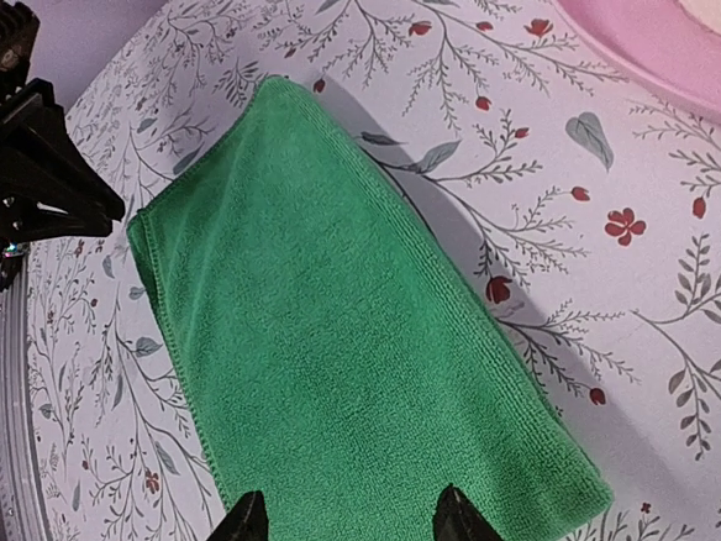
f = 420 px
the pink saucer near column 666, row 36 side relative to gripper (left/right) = right
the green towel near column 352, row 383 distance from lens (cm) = 16.7
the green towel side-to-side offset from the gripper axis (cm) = 0.2 right
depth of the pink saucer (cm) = 14.2
